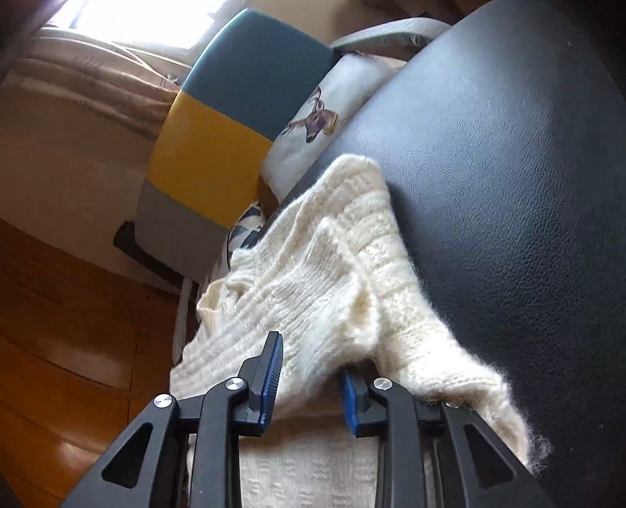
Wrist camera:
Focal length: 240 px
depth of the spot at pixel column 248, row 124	649 mm
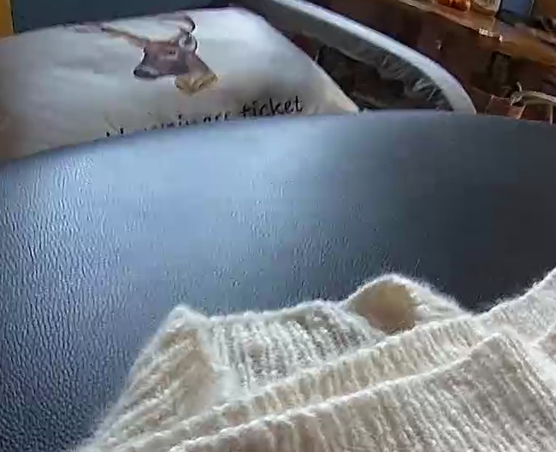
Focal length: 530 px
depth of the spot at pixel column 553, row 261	308 mm
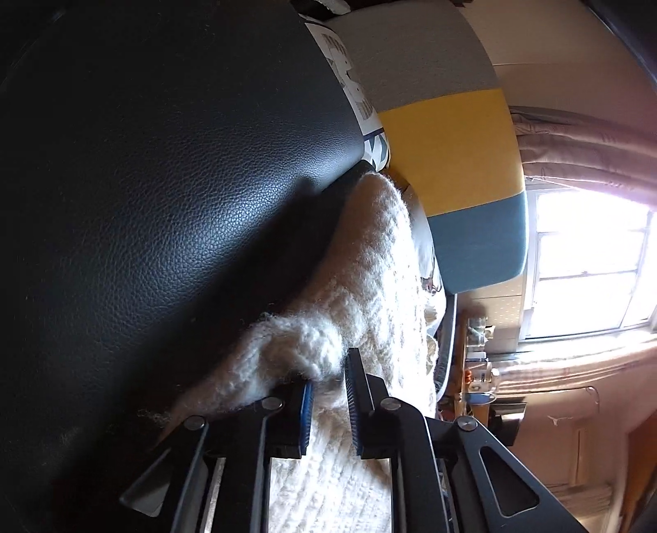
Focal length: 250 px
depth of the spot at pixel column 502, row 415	1845 mm
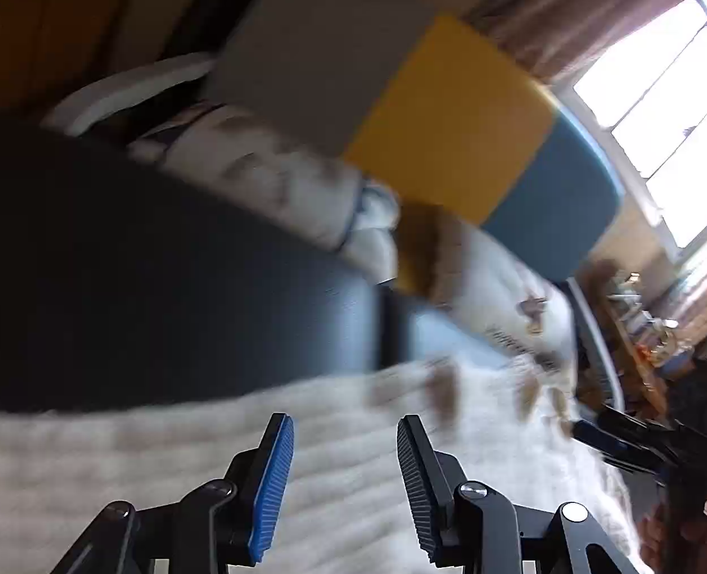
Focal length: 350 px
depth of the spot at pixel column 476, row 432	242 mm
